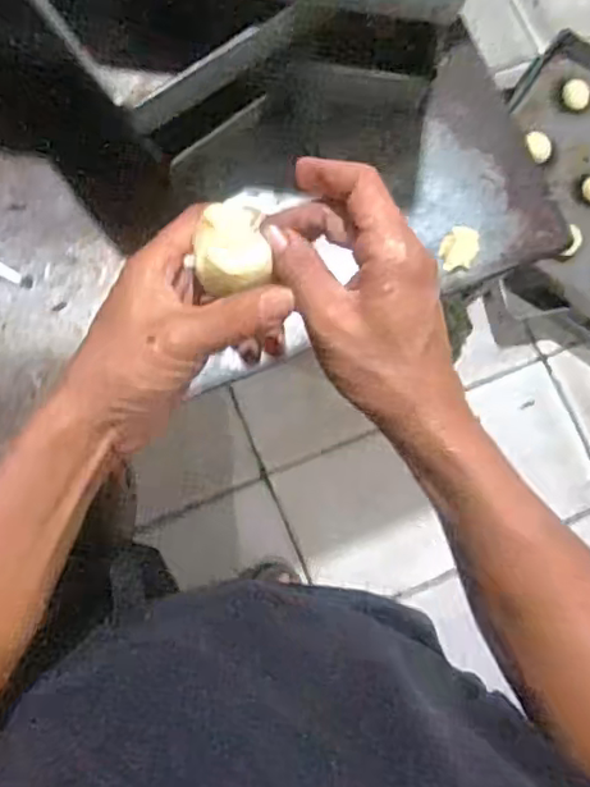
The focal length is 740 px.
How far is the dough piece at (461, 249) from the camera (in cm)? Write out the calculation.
Edge pixels: (458, 226), (458, 270)
Real size ≈ 4.4 cm
Size in the image = 270 - 226 = 44 px
Depth = focal length * real size / size in the image = 740 * 4.4 / 44 = 74.0 cm
